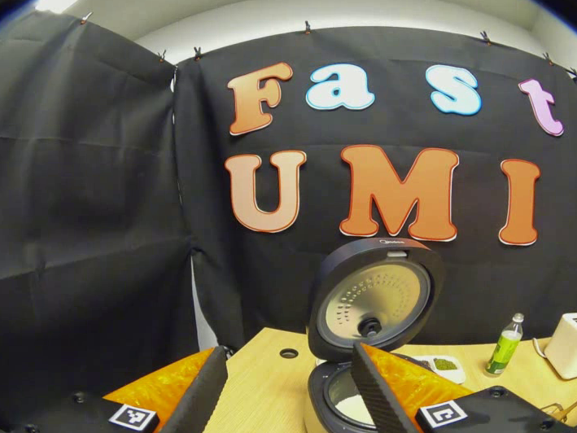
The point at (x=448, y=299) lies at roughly 67.0 cm from the camera.
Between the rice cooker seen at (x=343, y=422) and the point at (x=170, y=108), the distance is 131.4 cm.
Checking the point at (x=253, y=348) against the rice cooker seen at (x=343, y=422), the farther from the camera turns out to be the point at (x=253, y=348).
